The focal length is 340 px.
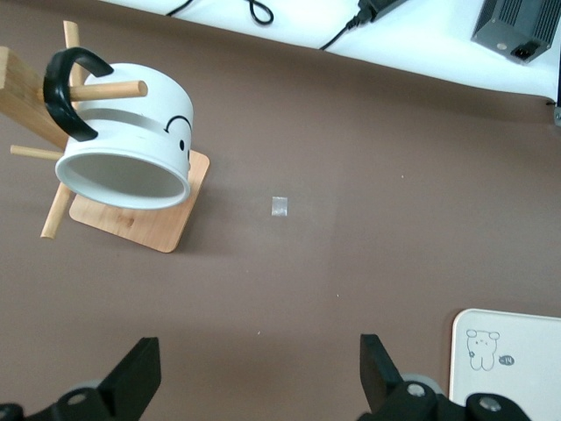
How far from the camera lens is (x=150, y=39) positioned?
54.7 cm

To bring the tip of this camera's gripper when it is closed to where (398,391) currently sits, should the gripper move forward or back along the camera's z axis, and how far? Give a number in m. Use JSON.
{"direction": "back", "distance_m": 0.060}

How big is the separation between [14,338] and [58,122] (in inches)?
16.17

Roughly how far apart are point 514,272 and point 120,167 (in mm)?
626

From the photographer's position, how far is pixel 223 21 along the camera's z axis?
575 mm

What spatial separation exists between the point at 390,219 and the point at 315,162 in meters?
0.156

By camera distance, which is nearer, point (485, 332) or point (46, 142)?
point (46, 142)

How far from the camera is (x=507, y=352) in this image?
0.556 metres

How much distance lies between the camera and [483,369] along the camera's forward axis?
0.546 meters

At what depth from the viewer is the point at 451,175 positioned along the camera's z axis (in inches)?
23.12

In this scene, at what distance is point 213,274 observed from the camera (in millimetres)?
513

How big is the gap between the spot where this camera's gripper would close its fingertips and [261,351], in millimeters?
372

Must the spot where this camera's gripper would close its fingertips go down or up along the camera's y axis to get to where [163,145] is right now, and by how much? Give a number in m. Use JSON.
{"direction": "up", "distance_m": 0.113}

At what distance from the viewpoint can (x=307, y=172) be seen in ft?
1.816

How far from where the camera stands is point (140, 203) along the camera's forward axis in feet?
1.011

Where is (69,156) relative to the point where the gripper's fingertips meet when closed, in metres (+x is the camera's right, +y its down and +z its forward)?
(-0.134, -0.101, 0.063)

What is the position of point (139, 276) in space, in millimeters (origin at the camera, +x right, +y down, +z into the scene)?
(-212, 92, 499)

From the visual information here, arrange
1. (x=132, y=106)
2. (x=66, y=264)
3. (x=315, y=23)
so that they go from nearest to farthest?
(x=132, y=106)
(x=66, y=264)
(x=315, y=23)

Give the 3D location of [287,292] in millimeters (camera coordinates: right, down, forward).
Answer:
(6, 120, 524)

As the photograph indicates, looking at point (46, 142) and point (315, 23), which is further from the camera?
point (315, 23)

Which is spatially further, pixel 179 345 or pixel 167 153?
pixel 179 345

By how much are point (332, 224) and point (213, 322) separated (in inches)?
9.32

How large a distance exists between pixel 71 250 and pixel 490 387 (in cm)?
68.5

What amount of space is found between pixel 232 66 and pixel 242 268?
0.332 m

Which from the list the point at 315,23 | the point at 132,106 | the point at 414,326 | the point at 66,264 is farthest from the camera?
the point at 315,23

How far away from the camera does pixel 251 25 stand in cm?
58.0

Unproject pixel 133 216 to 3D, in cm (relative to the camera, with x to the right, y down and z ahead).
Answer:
(-22.3, 0.3, 50.3)
